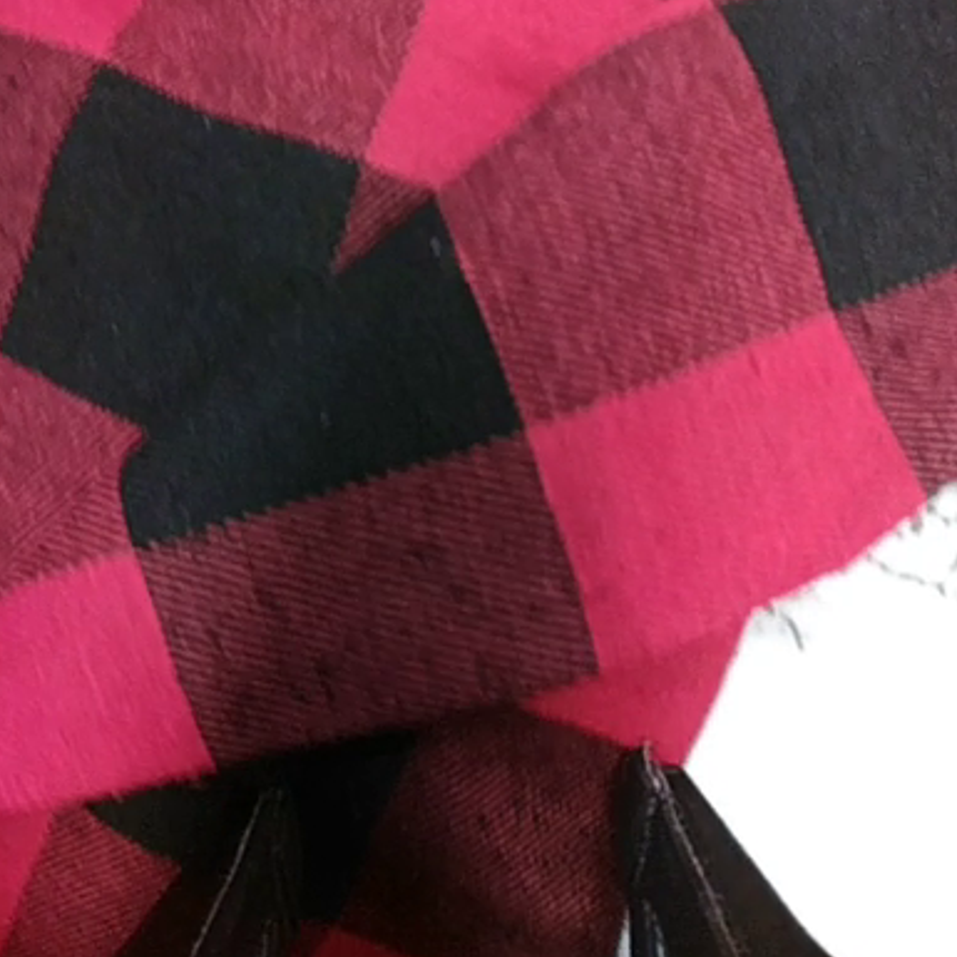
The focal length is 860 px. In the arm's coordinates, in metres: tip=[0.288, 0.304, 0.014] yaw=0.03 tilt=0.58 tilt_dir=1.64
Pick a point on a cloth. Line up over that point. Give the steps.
Cloth: pixel (302, 284)
Going straight down, the gripper lands at: (448, 829)
Offset right in the picture ≈ -0.015 m
Offset up in the picture ≈ 0.063 m
Picture right, in the arm's axes = (cos(yaw), sin(yaw)) = (cos(0.03), sin(0.03)) = (1.000, 0.030)
Picture up, in the arm's axes = (-sin(yaw), cos(yaw)) = (-0.030, 1.000)
Move = offset right × picture right + offset up × picture up = -0.015 × (1.000, 0.030) + 0.063 × (-0.030, 1.000) = (-0.017, 0.063) m
Goal = tip + move = (0.288, 0.304) + (-0.017, 0.063) = (0.271, 0.367) m
Length of the move = √((-0.017)² + 0.063²) = 0.065 m
Lined up before the move (within 0.02 m)? 0.065 ≥ 0.02, so no
